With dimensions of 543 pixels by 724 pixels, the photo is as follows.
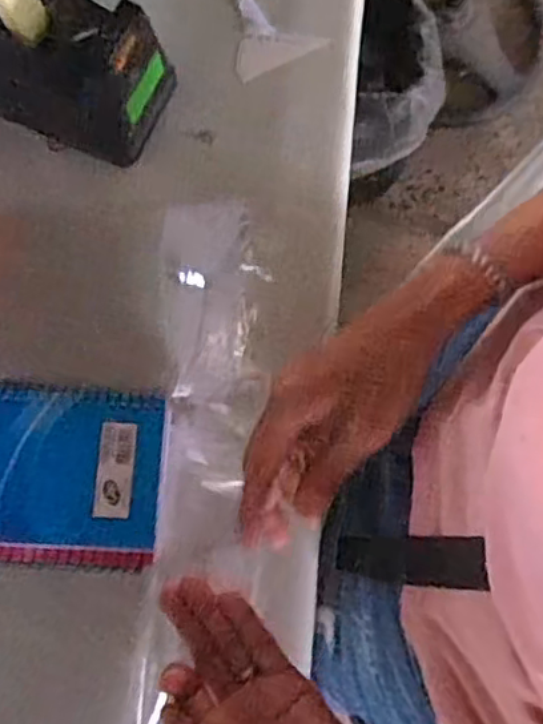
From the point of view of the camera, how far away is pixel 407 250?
4.437 ft

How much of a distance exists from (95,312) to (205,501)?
0.472 ft

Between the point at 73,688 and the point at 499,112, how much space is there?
121.3cm

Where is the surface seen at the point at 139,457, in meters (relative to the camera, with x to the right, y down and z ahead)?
(-0.072, 0.051, 0.423)

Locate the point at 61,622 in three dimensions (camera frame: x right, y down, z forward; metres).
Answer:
(-0.124, 0.154, 0.469)

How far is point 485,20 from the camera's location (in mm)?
1326

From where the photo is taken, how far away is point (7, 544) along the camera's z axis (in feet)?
1.336

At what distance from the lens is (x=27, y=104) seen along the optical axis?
0.491 metres

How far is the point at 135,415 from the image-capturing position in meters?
0.425

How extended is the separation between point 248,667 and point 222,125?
0.338 m

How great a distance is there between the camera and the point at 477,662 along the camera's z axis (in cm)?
34.2

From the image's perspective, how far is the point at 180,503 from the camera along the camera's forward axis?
1.531 feet

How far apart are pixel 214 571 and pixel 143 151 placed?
0.893 ft

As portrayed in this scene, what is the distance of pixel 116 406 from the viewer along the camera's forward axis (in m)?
0.427

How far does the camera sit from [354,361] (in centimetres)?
39.3

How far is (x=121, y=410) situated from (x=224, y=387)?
0.078 m

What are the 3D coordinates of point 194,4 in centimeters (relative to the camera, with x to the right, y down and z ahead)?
(-5.3, -24.8, 52.2)

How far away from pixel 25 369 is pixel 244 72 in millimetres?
248
